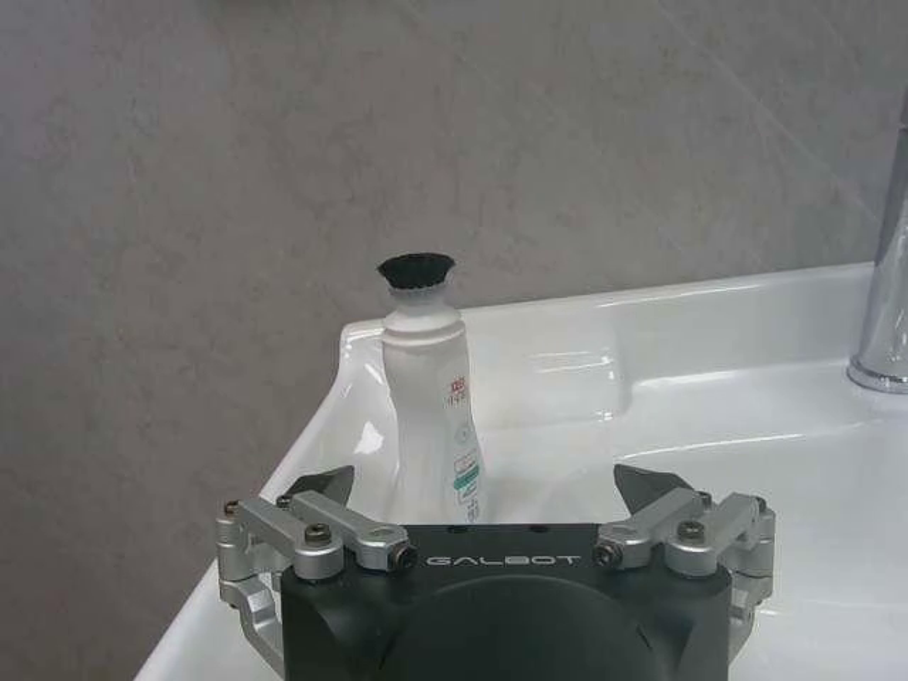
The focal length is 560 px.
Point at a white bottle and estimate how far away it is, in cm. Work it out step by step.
Location: (440, 488)
Opposite edges: (391, 390), (469, 387)
Span in the image = √((469 - 391)² + (390 - 387)²) = 78 px
True span ≈ 3.7 cm
Depth = focal length · true span / span in the image = 560 · 3.7 / 78 = 26.6 cm
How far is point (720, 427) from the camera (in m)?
0.360
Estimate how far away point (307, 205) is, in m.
0.431
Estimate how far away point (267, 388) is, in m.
0.488
